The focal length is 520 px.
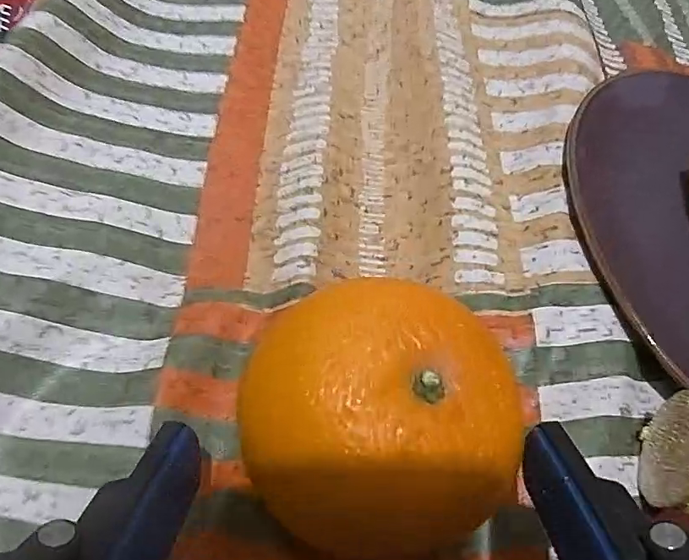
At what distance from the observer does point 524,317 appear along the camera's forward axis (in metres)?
0.149

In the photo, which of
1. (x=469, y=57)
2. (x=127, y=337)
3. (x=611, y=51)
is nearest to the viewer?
(x=127, y=337)

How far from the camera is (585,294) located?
15.2 centimetres

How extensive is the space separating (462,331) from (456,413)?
1.9cm

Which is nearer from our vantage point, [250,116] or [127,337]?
[127,337]

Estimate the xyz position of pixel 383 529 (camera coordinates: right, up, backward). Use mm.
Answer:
(8, -50, -96)

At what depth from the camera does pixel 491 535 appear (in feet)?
0.390

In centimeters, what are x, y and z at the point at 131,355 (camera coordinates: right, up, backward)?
(-6.3, -2.2, -14.3)

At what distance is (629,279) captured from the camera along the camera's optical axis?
0.150m

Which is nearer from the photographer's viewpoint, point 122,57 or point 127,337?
point 127,337

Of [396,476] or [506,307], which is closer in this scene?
[396,476]

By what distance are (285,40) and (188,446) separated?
0.619 feet

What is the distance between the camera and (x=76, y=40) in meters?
0.178

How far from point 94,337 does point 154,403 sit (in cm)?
3.0

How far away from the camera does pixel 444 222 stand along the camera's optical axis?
0.171 m

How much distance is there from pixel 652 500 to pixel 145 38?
25.9 cm

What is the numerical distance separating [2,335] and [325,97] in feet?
0.494

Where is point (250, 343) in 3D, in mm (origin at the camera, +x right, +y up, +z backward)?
(-26, -18, -143)

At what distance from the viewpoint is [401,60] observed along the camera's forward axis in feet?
0.720

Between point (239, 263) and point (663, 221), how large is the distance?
0.155 metres

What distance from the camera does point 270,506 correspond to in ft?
0.345

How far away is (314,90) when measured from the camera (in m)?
0.207

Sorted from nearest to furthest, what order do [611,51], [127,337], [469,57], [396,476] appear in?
1. [396,476]
2. [127,337]
3. [469,57]
4. [611,51]
